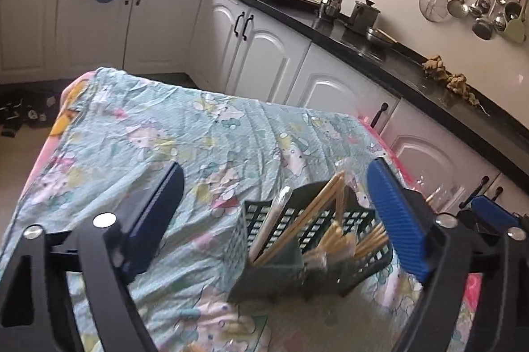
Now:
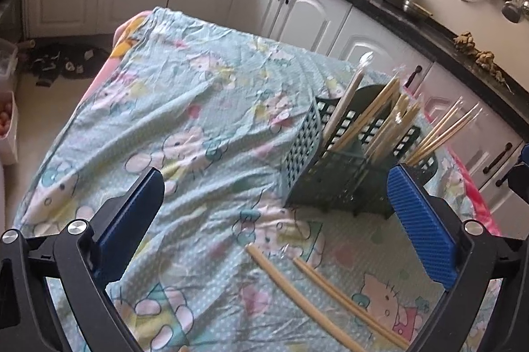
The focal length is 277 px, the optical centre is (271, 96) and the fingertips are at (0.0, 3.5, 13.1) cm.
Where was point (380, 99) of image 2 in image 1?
[322, 196]
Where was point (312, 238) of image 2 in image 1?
[257, 333]
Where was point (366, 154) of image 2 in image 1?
[304, 261]
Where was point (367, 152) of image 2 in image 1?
[306, 257]
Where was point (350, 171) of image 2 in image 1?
[289, 276]
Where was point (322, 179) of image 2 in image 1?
[260, 283]
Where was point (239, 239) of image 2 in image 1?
[181, 338]
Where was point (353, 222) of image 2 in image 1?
[304, 308]
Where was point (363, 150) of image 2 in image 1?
[302, 254]
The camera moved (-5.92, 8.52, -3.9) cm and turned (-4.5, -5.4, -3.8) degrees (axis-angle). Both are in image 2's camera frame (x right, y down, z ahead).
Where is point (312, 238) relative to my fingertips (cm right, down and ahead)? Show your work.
In image 1: (257, 333)
Lens distortion: too large to triangulate
Depth ~ 29.2 cm
Right of the camera ~ 4.8 cm
Down from the camera ~ 16.8 cm
From the fingertips = (right, down, depth) - fingertips = (4.8, 16.8, 29.2) - (0.0, 3.5, 13.1) = (4.8, 13.3, 16.1) cm
Between the fingers? no
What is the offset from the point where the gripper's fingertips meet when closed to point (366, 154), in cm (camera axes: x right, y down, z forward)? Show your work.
In image 1: (304, 261)
Lens distortion: too large to triangulate
Depth ~ 28.5 cm
Right of the camera ~ 10.4 cm
Down from the camera ~ 6.4 cm
From the fingertips = (right, down, depth) - fingertips = (10.4, 6.4, 28.5) - (0.0, 3.5, 13.1) = (10.4, 2.9, 15.4) cm
Between the fingers? no
